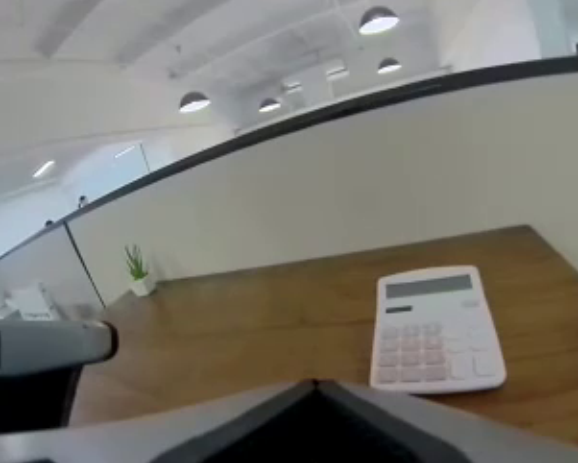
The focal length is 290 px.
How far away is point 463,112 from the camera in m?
0.400

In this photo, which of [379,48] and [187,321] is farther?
[379,48]

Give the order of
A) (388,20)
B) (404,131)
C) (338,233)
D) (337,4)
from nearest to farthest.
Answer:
(404,131) → (338,233) → (388,20) → (337,4)

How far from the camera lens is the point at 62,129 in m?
3.968

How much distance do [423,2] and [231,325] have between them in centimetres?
600.2

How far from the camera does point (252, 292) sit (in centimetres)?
52.2

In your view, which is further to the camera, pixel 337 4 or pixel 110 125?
pixel 110 125

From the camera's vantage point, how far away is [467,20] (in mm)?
2996

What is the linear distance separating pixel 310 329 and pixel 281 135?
348 mm

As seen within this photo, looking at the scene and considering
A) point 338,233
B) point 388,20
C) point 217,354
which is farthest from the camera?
point 388,20

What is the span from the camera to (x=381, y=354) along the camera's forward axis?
25.9cm

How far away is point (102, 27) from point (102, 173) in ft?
12.361

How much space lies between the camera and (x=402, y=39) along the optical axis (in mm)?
4963

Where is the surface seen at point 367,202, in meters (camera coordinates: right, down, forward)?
(0.142, -0.053, 0.508)

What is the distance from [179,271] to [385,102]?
0.622m

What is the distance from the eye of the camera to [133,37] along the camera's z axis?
12.131ft

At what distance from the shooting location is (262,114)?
660.2 cm

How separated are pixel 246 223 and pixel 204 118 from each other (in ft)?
21.782

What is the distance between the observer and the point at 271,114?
21.063 feet

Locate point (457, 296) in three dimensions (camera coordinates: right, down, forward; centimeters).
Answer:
(17.9, 7.0, 27.4)

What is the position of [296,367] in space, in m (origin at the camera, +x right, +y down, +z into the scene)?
(0.007, 0.152, 0.305)

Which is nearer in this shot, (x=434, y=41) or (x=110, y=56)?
(x=110, y=56)

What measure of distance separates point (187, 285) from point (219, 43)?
201.22 inches
